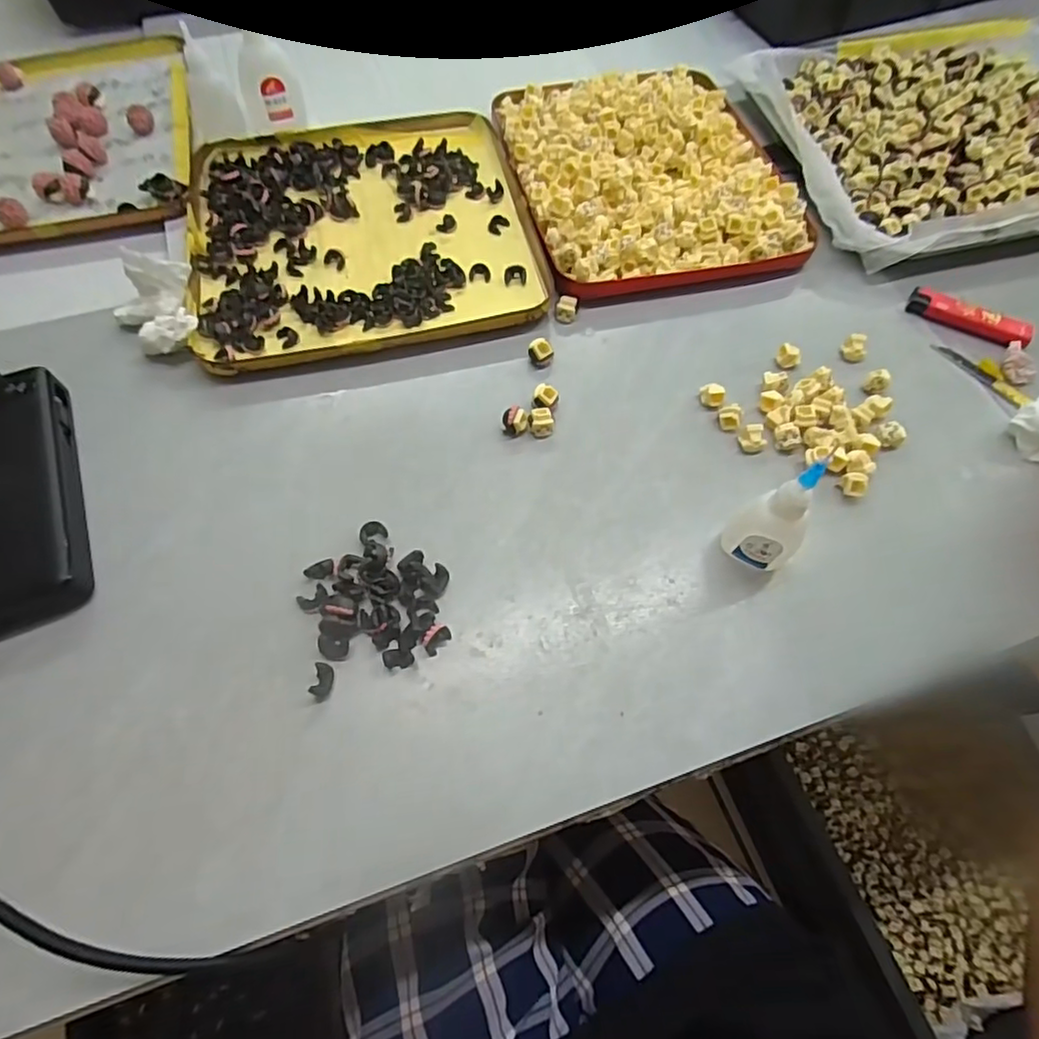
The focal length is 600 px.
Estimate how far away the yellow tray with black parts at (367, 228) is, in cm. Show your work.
Edge pixels: (185, 303), (532, 244)
Physical span ~ 26.3 cm
Span in the image = sqrt((532 - 185)**2 + (303 - 244)**2) = 352 px
Distance from the camera = focal length * physical span / span in the image = 600 * 26.3 / 352 = 44.8 cm
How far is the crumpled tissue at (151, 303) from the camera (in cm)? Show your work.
Edge pixels: (155, 253), (155, 357)
Physical span ~ 6.8 cm
Span in the image = 357 - 253 = 104 px
Distance from the camera = focal length * physical span / span in the image = 600 * 6.8 / 104 = 39.2 cm
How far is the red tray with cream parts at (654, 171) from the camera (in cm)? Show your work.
Edge pixels: (516, 188), (799, 188)
Physical span ~ 22.1 cm
Span in the image = 799 - 516 = 283 px
Distance from the camera = focal length * physical span / span in the image = 600 * 22.1 / 283 = 46.9 cm
